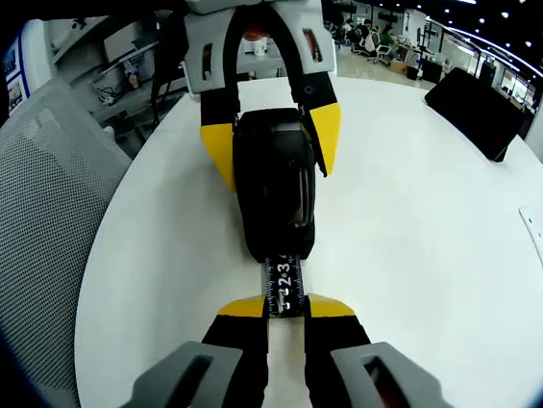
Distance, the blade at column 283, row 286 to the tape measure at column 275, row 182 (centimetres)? 6.5 centimetres
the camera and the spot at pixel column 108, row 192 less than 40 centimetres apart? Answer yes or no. yes
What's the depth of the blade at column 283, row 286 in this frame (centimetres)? 12.0 centimetres
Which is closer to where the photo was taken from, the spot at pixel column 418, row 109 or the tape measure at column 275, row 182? the tape measure at column 275, row 182
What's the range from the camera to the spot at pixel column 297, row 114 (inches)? 4.4 inches
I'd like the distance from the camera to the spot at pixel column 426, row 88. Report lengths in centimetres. 245.3 centimetres
